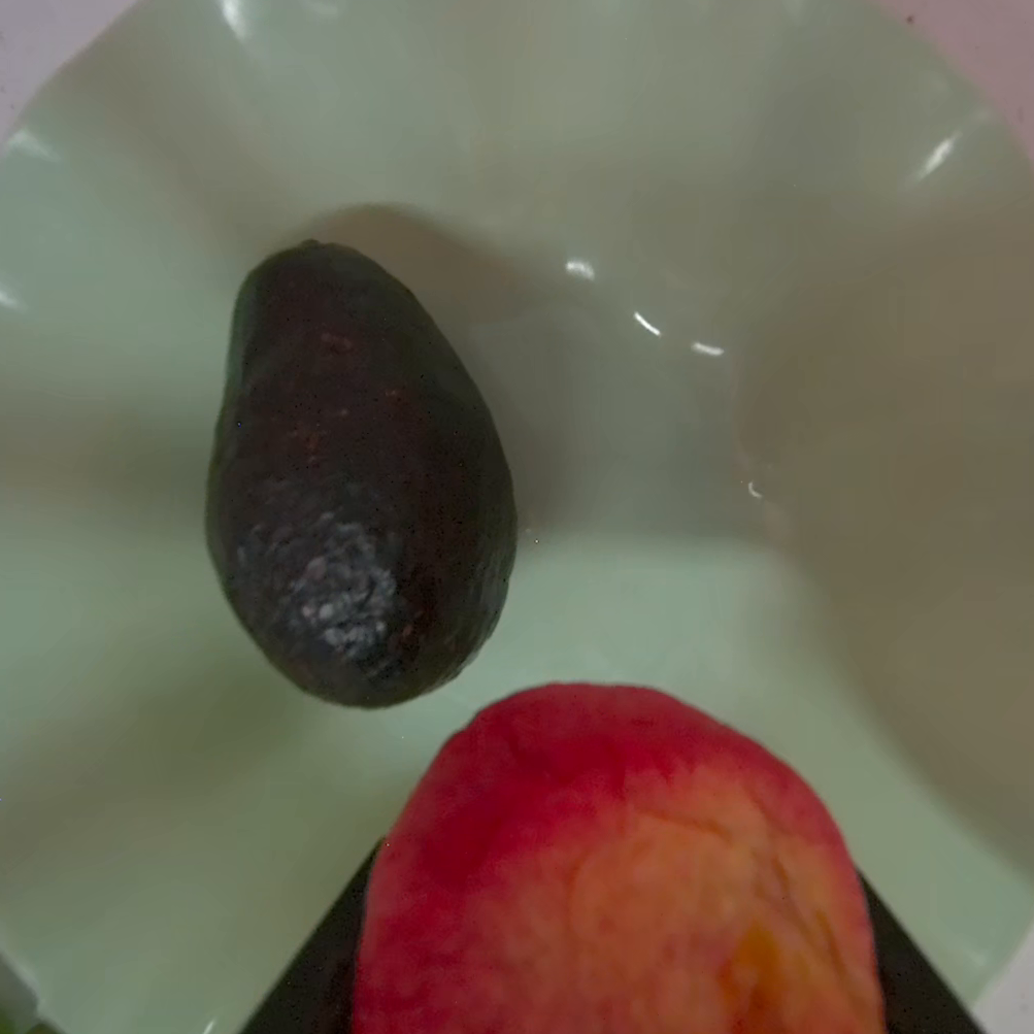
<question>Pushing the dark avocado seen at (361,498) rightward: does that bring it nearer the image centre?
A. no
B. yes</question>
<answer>B</answer>
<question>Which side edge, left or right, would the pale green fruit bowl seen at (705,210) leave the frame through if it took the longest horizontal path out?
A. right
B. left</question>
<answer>B</answer>
